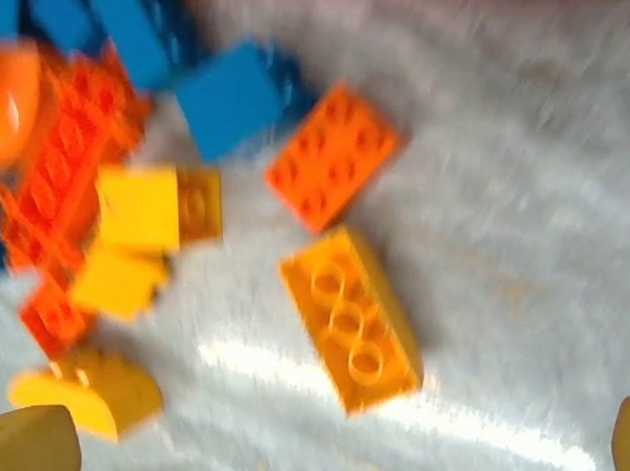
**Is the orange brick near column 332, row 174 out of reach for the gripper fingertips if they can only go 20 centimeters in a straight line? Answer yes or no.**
no

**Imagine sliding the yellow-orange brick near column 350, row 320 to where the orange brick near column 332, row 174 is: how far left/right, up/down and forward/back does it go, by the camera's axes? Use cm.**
left 0.7 centimeters / up 5.4 centimeters / back 0.7 centimeters

